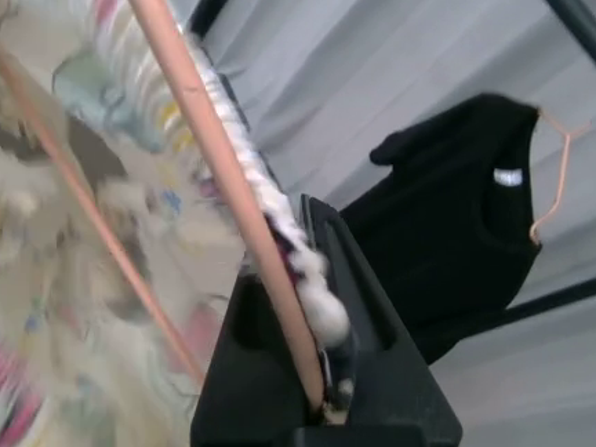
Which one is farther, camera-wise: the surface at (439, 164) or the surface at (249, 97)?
the surface at (249, 97)
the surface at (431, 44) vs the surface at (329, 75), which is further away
the surface at (329, 75)
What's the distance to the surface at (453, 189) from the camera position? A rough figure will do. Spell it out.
sixty-one centimetres
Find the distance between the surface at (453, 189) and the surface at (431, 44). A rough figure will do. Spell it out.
eighty-one centimetres
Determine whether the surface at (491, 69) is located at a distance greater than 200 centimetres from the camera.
no
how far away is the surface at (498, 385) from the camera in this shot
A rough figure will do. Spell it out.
one hundred twenty-eight centimetres
